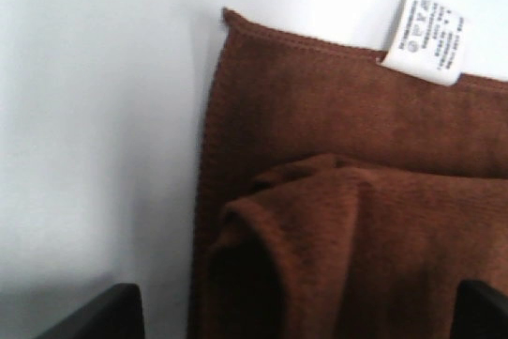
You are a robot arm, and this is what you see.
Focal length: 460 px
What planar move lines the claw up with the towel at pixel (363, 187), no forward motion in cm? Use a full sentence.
You point straight at the towel after moving 1.8 centimetres right and 2.9 centimetres up.
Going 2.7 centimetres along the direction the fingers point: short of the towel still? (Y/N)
N
